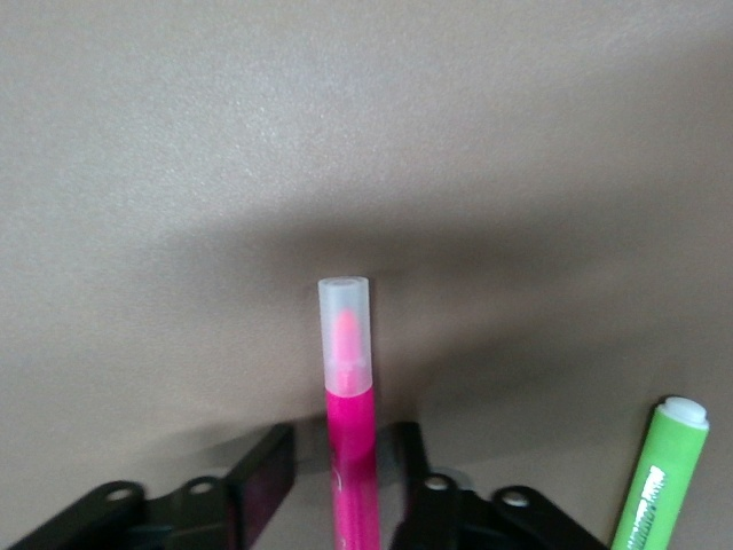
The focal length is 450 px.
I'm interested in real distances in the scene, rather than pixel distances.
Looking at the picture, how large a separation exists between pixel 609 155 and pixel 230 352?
0.131 meters

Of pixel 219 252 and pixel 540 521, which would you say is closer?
pixel 540 521

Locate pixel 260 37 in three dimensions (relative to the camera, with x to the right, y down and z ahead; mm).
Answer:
(-30, -67, 122)

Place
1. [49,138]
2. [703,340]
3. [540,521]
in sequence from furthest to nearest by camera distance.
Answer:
[703,340] > [49,138] > [540,521]

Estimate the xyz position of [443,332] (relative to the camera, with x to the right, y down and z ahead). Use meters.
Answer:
(0.023, 0.017, 0.141)

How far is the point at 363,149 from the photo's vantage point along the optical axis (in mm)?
129

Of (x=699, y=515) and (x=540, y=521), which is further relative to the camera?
(x=699, y=515)

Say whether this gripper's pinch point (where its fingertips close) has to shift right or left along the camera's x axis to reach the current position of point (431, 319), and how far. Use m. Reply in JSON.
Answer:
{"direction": "right", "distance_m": 0.030}

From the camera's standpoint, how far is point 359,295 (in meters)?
0.133

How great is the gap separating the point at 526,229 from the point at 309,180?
6.7 cm

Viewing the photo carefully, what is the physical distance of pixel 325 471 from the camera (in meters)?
0.148

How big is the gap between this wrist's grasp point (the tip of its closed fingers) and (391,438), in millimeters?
26

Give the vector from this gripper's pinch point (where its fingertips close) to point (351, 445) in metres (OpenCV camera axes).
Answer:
(0.004, -0.010, -0.025)

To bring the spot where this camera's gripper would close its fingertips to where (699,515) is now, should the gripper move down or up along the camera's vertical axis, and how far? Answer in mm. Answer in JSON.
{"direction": "down", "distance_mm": 21}

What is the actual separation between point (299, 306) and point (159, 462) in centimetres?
7.0

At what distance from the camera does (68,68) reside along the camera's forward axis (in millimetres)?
121

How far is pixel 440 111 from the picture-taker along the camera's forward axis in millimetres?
128

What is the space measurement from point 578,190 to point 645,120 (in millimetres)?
28

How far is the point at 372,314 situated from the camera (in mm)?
139

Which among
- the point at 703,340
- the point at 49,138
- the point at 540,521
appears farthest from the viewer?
the point at 703,340

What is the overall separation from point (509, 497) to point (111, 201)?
5.30 inches

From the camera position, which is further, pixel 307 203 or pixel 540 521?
pixel 307 203

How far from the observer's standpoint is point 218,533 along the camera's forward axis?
0.089 meters

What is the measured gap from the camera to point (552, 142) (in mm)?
131

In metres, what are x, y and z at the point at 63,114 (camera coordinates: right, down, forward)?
(-0.086, -0.046, 0.123)

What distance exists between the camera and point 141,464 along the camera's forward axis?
14.3cm
